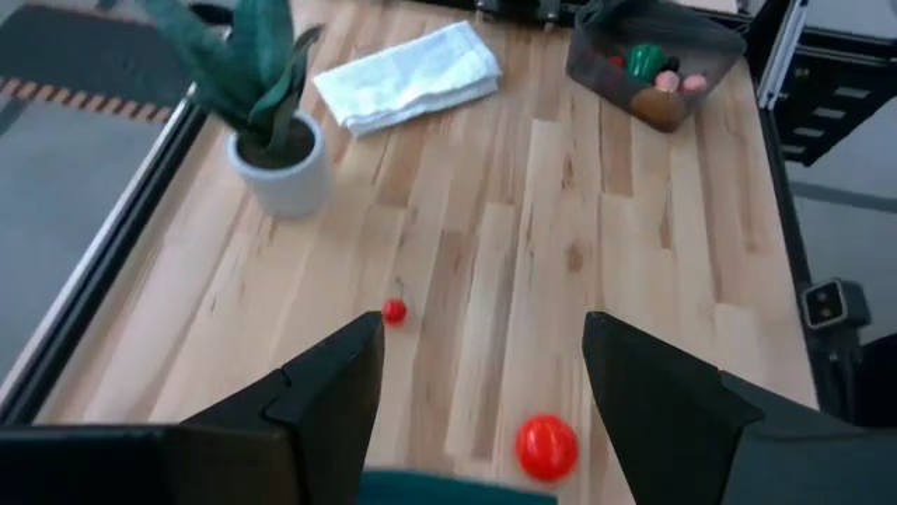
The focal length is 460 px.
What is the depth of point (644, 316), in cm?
48.8
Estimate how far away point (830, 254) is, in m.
1.530
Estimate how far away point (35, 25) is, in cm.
188.0
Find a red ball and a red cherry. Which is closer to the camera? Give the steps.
Red ball: at (547, 436), depth ≈ 38.7 cm
Red cherry: at (394, 307), depth ≈ 45.1 cm
Compare the depths: 38.7 < 45.1
Closer to the camera: red ball
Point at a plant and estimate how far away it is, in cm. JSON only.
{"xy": [244, 68], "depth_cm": 40.3}
